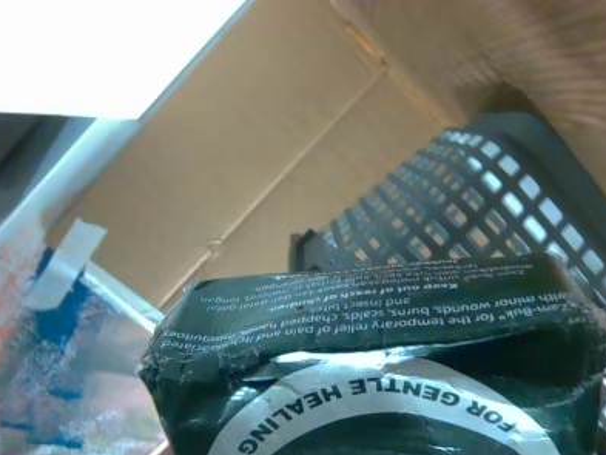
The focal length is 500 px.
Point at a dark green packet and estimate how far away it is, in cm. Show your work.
Position in the image: (373, 392)
Edge pixels: (156, 405), (597, 405)
Apparent span = 597 − 156 = 441 px
True span ≈ 5.6 cm
Depth = focal length × true span / apparent span = 500 × 5.6 / 441 = 6.3 cm
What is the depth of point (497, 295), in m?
0.066
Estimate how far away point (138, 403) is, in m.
0.917
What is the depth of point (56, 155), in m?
0.782
